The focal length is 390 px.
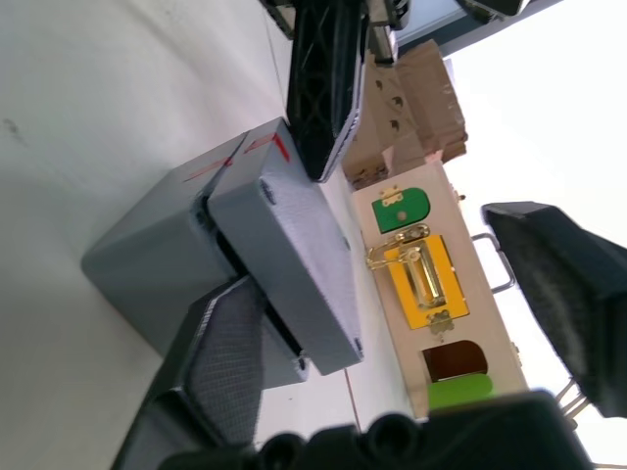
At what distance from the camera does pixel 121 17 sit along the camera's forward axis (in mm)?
129

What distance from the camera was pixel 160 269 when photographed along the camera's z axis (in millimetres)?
103

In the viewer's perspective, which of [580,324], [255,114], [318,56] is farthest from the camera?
[255,114]

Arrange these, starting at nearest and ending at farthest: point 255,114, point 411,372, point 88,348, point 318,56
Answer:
point 88,348 → point 318,56 → point 255,114 → point 411,372

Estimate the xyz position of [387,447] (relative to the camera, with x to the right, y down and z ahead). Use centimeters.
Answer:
(1.1, 3.2, 5.7)

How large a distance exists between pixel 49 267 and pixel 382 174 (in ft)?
1.731

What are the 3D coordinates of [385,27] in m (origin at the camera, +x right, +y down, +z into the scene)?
(0.032, -0.092, 0.173)

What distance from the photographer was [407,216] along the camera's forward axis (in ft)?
1.619

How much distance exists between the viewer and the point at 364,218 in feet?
1.671

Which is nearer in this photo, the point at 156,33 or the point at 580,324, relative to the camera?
the point at 580,324

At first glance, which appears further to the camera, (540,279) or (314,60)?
(314,60)

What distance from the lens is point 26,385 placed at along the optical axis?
0.256ft

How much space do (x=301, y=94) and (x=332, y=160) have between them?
1.08 inches

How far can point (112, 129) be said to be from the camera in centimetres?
11.2

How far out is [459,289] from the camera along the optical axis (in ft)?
1.506

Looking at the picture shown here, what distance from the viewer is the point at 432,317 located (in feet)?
1.510

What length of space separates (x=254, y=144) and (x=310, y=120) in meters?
0.024

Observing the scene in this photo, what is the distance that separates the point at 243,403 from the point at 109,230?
0.060 meters

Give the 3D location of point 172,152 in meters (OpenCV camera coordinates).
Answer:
(-0.055, -0.031, 0.149)

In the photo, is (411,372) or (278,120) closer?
(278,120)

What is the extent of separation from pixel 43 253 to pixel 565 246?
4.22 inches

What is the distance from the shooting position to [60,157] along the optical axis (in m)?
0.093

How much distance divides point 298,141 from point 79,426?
0.112 metres
